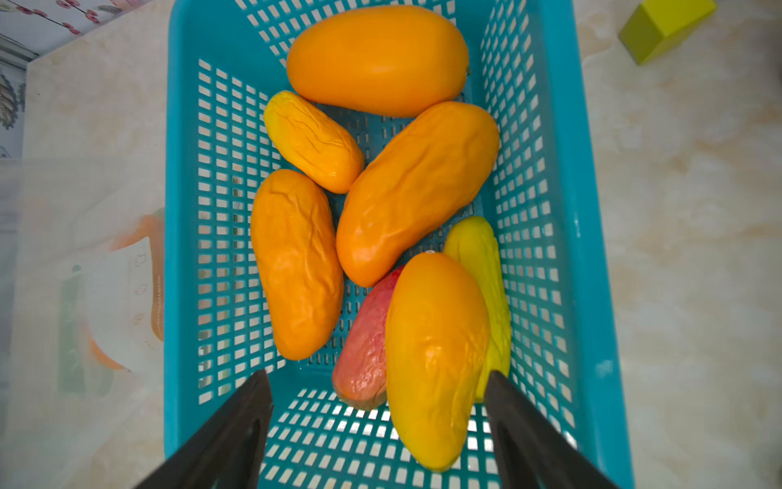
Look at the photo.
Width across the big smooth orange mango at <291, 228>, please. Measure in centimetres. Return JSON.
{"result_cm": 6.4}

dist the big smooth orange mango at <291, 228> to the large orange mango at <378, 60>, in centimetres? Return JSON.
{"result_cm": 12.9}

